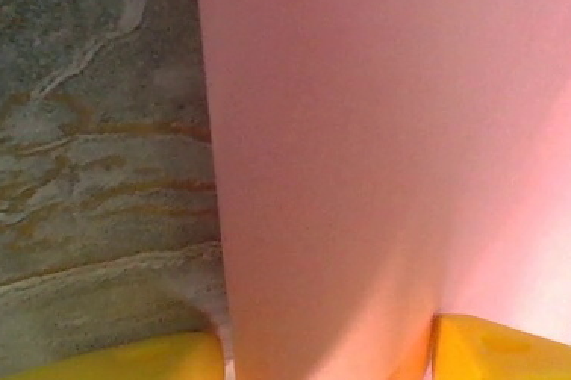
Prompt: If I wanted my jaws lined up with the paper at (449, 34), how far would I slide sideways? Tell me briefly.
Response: Should be 1.8 cm right.

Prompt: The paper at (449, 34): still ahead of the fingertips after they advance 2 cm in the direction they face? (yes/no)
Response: no

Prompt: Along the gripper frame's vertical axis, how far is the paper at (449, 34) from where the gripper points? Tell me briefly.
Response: Approximately 4.8 cm up.

